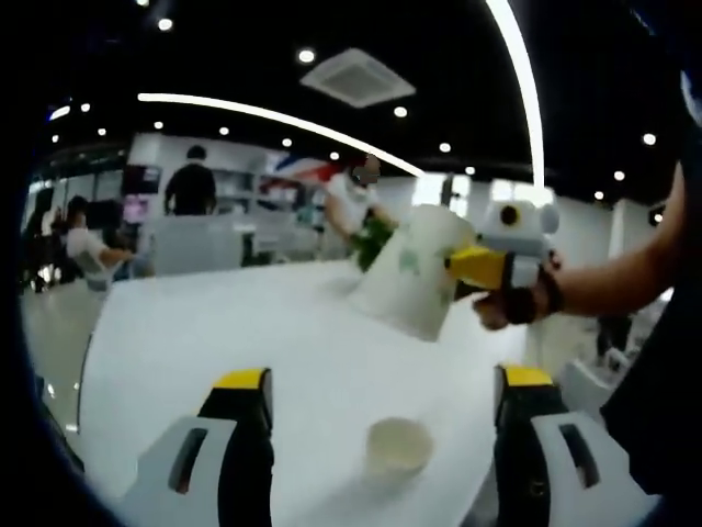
* **the held cup at pixel 408,280 width across:** 0.054 m.
* **distant one of the loose cup at pixel 397,448, the held cup at pixel 408,280:** The loose cup.
* **the held cup at pixel 408,280 length estimate:** 0.083 m.
